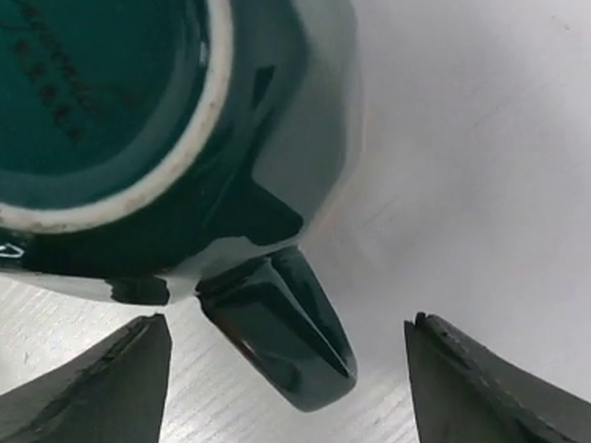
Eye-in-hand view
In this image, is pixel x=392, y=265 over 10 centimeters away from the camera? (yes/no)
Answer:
Yes.
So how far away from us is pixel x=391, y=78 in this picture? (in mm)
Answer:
181 millimeters.
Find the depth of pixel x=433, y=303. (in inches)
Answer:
7.3 inches.
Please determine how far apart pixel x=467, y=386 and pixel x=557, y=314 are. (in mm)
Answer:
97 millimeters.
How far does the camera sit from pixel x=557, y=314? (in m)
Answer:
0.182 meters.
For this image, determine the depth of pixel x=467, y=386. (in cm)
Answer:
9.9 centimeters.
